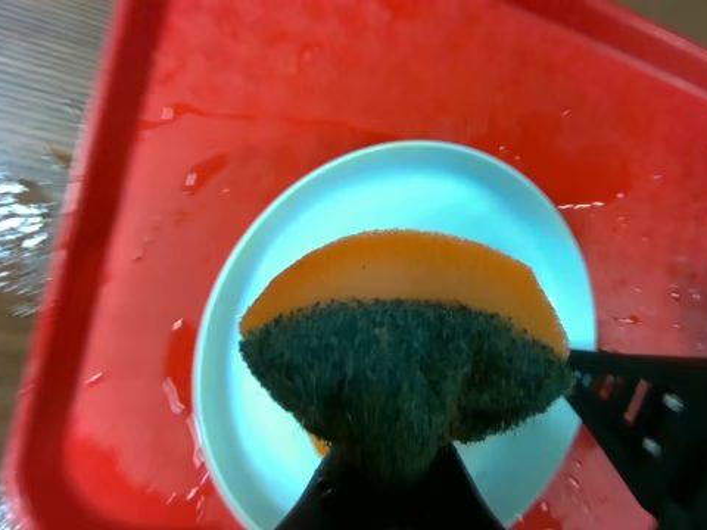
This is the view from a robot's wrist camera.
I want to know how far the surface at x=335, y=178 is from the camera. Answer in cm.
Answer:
21.1
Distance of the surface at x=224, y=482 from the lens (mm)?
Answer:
197
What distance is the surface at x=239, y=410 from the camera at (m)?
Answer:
0.208
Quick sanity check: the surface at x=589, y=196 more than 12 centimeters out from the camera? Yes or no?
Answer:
Yes.
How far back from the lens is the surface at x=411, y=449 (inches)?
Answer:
2.7
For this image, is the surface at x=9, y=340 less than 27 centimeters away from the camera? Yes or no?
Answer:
Yes.
